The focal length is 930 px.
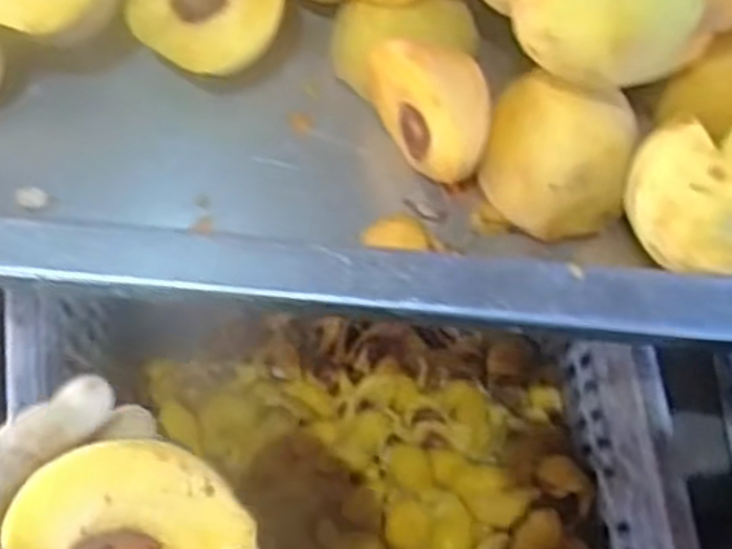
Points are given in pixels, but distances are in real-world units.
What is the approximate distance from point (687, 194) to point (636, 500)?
0.795 ft

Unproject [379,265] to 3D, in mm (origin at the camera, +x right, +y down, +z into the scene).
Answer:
(6, -4, 383)

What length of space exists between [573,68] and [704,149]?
6.0 cm

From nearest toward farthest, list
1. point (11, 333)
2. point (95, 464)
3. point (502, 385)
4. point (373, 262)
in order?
point (95, 464) < point (373, 262) < point (11, 333) < point (502, 385)

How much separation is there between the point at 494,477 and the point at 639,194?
0.262m

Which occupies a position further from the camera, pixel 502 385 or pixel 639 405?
pixel 502 385

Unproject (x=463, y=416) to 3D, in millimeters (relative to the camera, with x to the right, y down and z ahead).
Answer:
(65, 96, 633)

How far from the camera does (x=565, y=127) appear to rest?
0.406m

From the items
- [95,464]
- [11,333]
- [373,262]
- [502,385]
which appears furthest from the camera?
[502,385]

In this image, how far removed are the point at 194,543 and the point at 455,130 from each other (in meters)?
0.198

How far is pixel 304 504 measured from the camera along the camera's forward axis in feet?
2.052

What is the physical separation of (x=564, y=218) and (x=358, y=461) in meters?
0.266

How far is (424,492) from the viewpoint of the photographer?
0.603 metres

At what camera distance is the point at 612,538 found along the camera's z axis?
0.586 metres

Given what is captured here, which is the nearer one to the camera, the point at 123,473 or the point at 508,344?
the point at 123,473

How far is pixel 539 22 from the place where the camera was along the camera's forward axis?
1.230ft

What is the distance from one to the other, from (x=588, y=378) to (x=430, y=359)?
0.414 ft

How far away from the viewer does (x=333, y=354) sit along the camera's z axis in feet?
2.321

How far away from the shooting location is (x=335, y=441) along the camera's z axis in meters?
0.628

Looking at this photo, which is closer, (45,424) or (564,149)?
(45,424)

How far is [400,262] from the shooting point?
0.382m

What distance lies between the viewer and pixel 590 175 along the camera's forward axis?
40.8 cm

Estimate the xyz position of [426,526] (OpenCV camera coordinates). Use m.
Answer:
(0.038, 0.161, 0.597)
